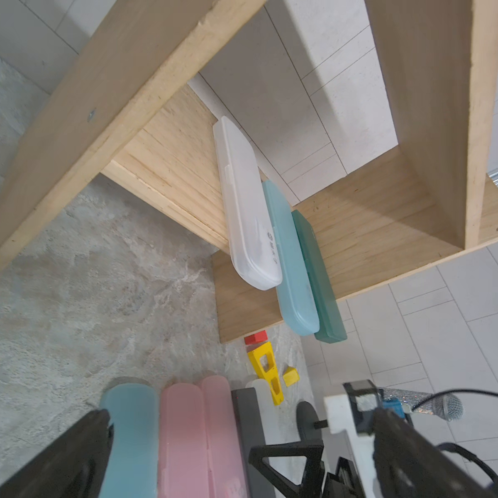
Prompt: What is the remaining forward travel for the fingers to reach the teal case @ x=296, y=298 in centimetres? A rough figure will do. Just the number.
Response: 20

Prompt: The pink case @ x=226, y=471 — left of the gripper or not?
Response: yes

Prompt: how far is the pink case @ x=226, y=471 off the gripper line vertically in the hand cam
Give it in centimetres. A rough figure will do.
Response: 37 down

Prompt: is the gripper right of the teal case @ x=296, y=298
Response: no

Prompt: how far ahead of the gripper tips is the pink case @ x=226, y=471 along its axis
Give it in centimetres. A rough figure will do. Just the number.
Response: 18

